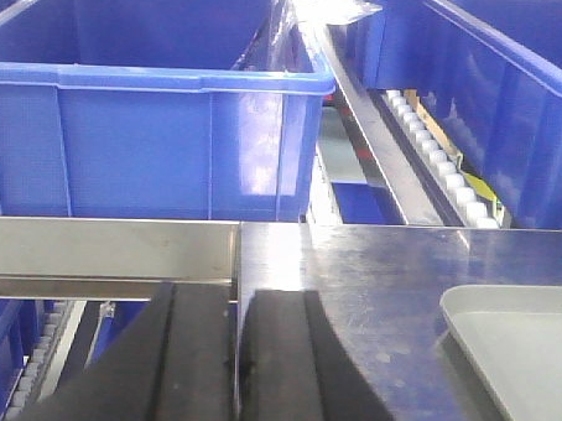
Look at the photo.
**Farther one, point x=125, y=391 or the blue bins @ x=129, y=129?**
blue bins @ x=129, y=129

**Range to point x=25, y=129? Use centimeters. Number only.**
52.5

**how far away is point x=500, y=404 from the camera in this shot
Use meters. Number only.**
0.332

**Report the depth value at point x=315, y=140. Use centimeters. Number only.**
57.3

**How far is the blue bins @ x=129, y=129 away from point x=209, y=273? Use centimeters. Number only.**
16.0

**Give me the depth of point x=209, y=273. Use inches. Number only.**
23.4

